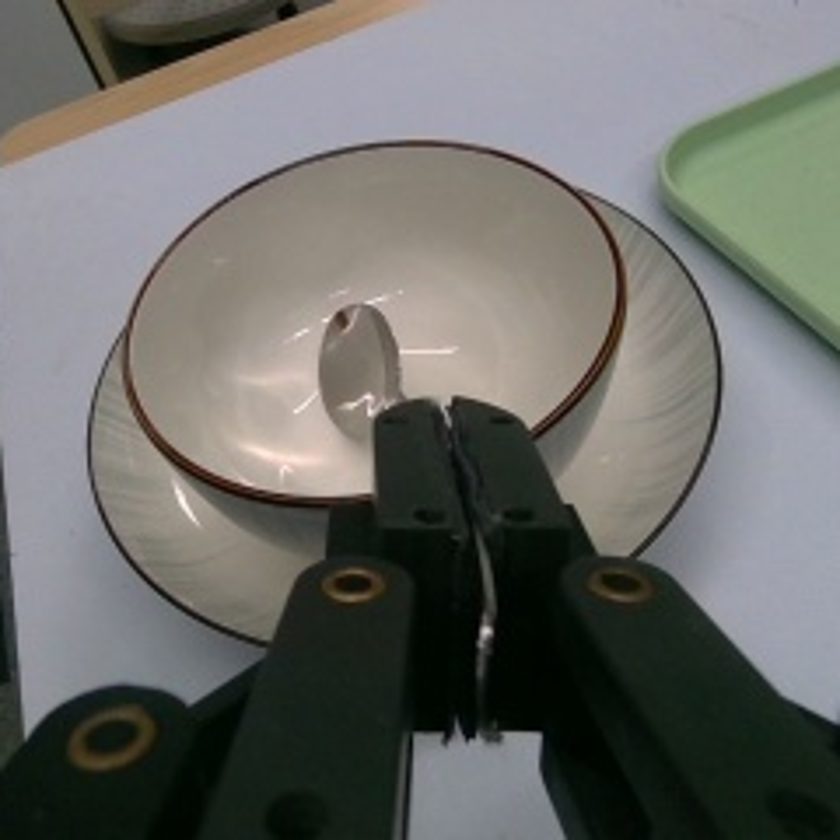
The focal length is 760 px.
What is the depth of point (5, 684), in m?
0.871
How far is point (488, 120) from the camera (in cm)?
33.3
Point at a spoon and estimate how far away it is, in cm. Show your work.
Location: (362, 351)
Edges: (321, 375), (397, 365)
Span in the image = sqrt((397 - 321)^2 + (375 - 365)^2) = 77 px
Real span: about 2.1 cm
Distance from the camera = focal length * real span / span in the image = 760 * 2.1 / 77 = 20.7 cm
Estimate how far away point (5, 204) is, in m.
0.367
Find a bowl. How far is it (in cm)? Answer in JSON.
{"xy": [432, 232], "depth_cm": 21.2}
